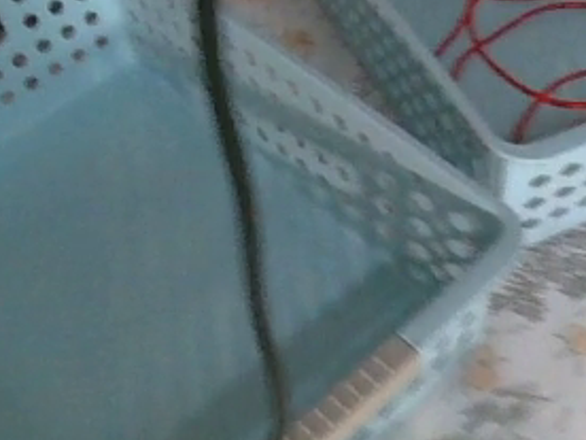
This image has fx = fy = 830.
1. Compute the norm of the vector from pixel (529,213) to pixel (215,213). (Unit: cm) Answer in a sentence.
It comes to 15.2 centimeters.
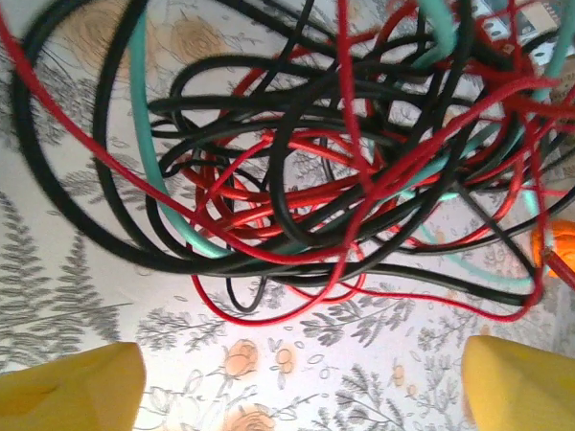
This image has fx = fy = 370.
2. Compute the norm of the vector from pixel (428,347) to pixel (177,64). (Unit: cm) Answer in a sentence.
It comes to 25.3 centimeters.
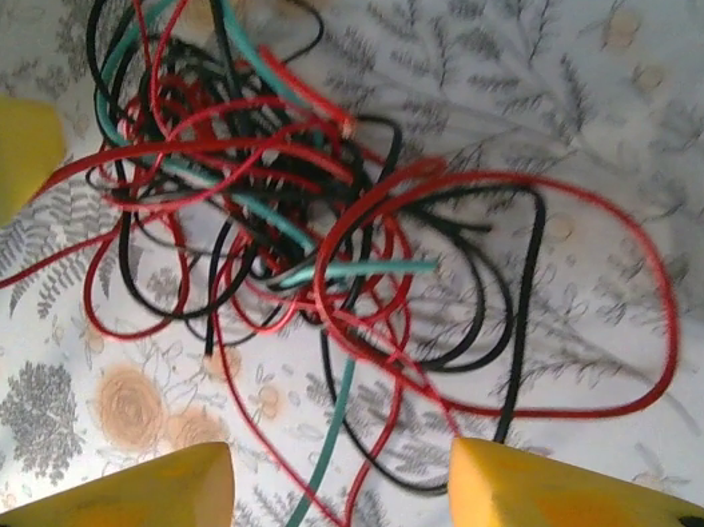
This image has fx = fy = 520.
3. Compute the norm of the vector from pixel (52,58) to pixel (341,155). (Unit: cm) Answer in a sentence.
It comes to 17.3 centimeters.
